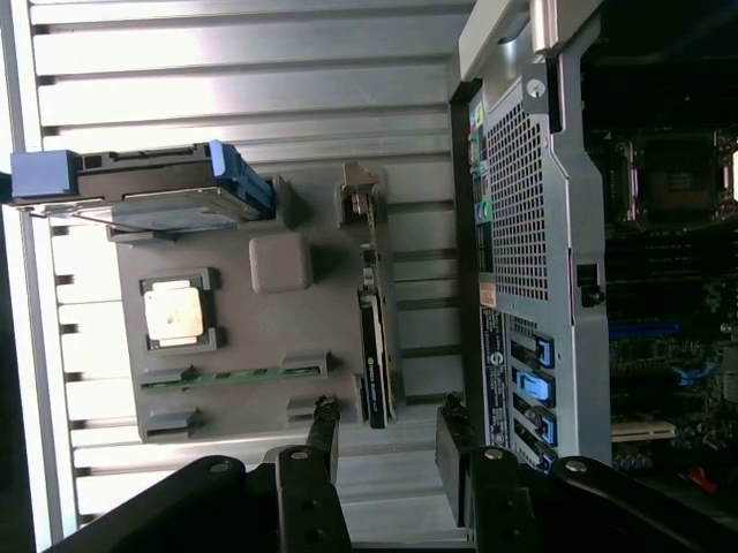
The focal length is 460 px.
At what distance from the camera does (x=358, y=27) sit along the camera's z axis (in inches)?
14.35

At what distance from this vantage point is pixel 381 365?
0.294 m

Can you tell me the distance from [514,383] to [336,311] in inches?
5.94

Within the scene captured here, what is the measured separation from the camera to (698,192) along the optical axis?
0.356 meters

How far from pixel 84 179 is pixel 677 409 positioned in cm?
44.2

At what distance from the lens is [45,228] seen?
0.366 meters

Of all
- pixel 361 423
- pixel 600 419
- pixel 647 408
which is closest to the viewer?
pixel 600 419

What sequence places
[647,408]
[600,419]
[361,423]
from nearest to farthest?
[600,419] → [361,423] → [647,408]

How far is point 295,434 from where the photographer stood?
37.3cm

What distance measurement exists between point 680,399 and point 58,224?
52.7 cm

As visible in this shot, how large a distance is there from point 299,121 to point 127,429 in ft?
0.955

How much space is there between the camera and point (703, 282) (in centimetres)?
36.1

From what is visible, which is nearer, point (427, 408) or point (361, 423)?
point (361, 423)

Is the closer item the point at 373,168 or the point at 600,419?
the point at 600,419

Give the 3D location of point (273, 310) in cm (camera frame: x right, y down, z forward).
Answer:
(-7.6, 2.3, 36.7)

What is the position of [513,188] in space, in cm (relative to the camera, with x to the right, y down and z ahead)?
(8.7, -5.6, 27.2)

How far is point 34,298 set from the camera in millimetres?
368

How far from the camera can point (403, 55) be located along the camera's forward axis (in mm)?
366

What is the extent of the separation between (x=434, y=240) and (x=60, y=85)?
329mm

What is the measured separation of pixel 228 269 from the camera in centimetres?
36.3

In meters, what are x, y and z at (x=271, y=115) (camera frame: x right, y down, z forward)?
(-0.078, -0.135, 0.367)

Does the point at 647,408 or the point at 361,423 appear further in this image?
the point at 647,408

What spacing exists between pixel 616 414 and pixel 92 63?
0.509 metres
